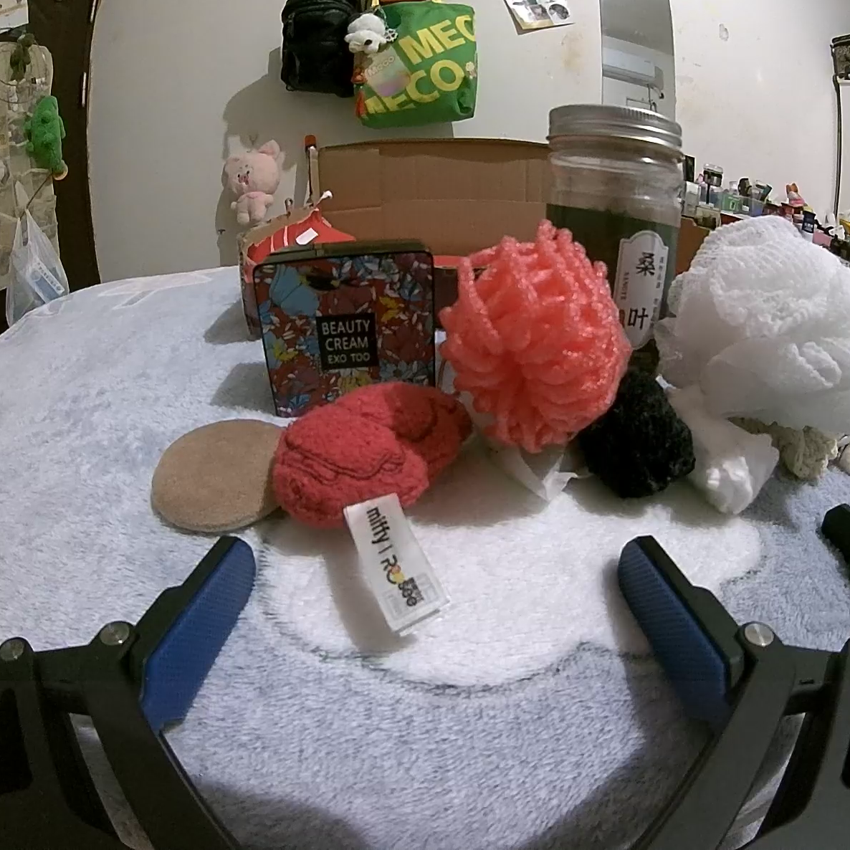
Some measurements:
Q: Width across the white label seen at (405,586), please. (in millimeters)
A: In reality, the white label seen at (405,586) is 13 mm wide.
